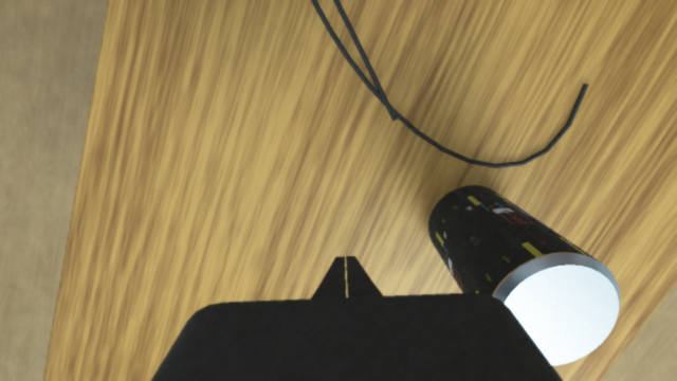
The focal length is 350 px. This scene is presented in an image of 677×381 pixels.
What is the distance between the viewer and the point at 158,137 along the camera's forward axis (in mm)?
262

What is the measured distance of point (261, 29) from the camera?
0.789ft

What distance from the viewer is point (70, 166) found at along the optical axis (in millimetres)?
1135

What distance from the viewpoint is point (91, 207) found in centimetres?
27.8

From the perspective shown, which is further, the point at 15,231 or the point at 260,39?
the point at 15,231

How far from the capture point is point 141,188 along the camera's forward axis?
0.898ft

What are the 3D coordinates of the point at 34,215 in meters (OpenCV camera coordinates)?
(-1.043, 0.085, 1.184)

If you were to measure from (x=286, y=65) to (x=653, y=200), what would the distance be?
1.022ft

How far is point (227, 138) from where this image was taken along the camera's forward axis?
0.263 metres

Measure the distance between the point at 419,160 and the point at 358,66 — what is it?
0.085 m

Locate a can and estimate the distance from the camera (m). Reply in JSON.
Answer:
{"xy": [526, 271], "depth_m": 0.163}

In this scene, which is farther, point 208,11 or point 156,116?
point 156,116

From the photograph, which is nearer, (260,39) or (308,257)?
(260,39)

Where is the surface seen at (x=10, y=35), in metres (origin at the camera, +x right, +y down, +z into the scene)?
(-0.967, -0.456, 1.017)

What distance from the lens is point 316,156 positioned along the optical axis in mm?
267

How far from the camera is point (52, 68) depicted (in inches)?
41.15

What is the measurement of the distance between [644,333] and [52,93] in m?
2.278

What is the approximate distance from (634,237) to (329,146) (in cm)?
26.8
